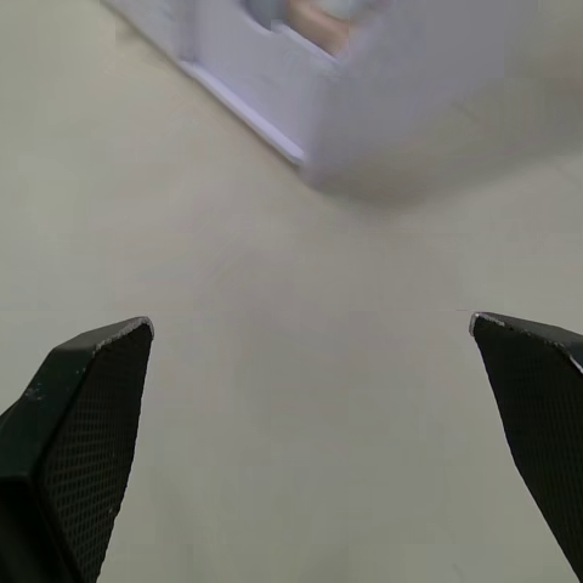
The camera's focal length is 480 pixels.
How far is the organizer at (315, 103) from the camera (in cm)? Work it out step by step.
Actual size ≈ 7.1 cm
Edge pixels: (315, 33), (315, 184)
Size in the image = 184 - 33 = 151 px
Depth = focal length × actual size / size in the image = 480 × 7.1 / 151 = 22.6 cm
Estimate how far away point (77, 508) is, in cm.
6.4
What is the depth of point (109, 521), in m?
0.075
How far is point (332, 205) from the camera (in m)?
0.238
